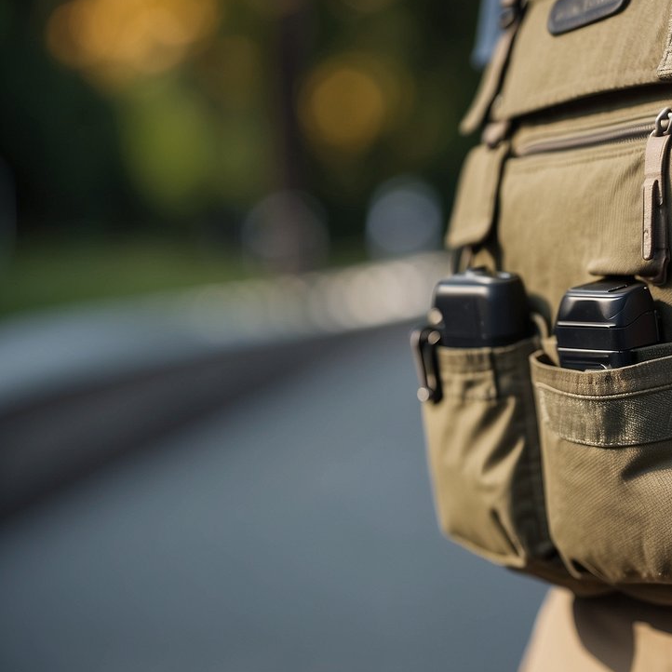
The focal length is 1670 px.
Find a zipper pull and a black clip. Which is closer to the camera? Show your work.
Zipper pull: at (656, 195), depth ~ 95.7 cm
Black clip: at (427, 363), depth ~ 113.5 cm
Depths: 95.7 < 113.5
Answer: zipper pull
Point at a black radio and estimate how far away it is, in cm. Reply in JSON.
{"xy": [604, 324], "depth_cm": 95.7}
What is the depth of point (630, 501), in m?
0.964
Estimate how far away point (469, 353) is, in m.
1.085
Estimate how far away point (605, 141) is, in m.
1.009
